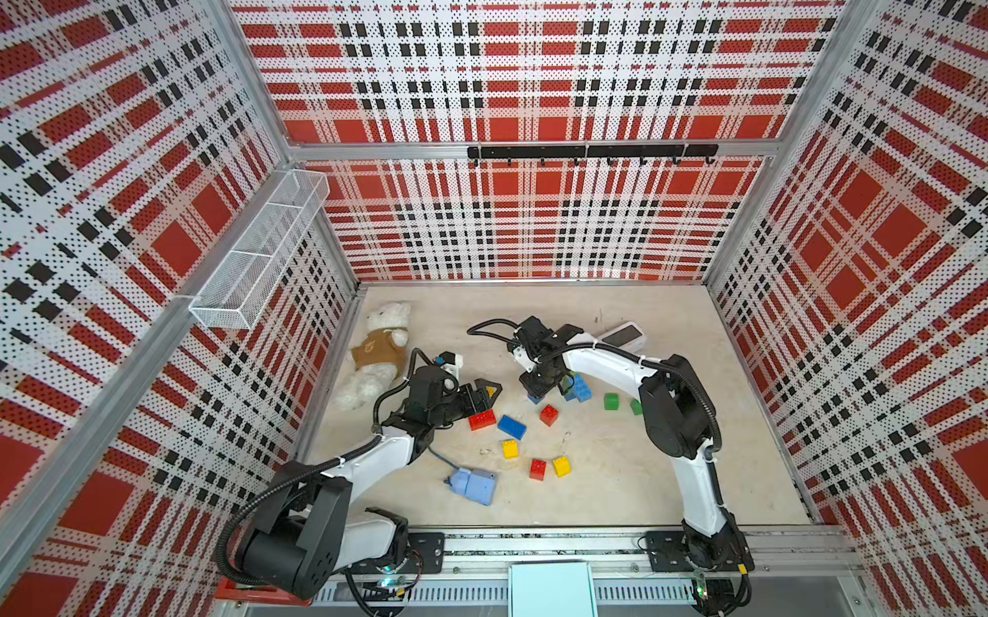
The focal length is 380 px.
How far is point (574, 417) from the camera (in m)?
0.947
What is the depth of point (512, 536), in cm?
77.8
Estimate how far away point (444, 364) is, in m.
0.809
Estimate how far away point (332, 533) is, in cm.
42.9
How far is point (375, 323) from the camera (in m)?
1.015
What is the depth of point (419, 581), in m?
0.722
